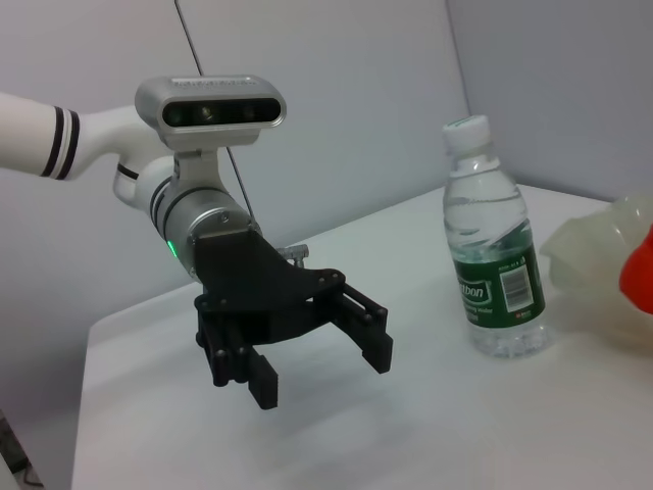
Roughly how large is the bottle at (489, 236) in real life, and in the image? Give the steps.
Physical size ≈ 18.2 cm
Edge pixels: (464, 120), (515, 356)
Apparent size = sqrt((515 - 464)^2 + (356 - 120)^2) = 241 px
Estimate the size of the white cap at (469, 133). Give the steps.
Physical size ≈ 3.1 cm
Edge pixels: (445, 141), (489, 128)
Apparent size = sqrt((489 - 445)^2 + (141 - 128)^2) = 46 px
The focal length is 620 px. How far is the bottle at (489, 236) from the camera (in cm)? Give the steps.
Distance = focal length * physical size / apparent size = 620 * 18.2 / 241 = 46.8 cm
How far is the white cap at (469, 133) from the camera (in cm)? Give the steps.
Distance = focal length * physical size / apparent size = 620 * 3.1 / 46 = 41.8 cm
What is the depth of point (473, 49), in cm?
86.2
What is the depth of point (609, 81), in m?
0.633
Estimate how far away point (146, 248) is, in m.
0.851
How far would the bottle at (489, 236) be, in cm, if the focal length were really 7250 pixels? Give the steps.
Distance = focal length * physical size / apparent size = 7250 * 18.2 / 241 = 547.5 cm
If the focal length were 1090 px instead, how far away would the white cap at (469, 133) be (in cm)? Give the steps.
Distance = focal length * physical size / apparent size = 1090 * 3.1 / 46 = 73.5 cm
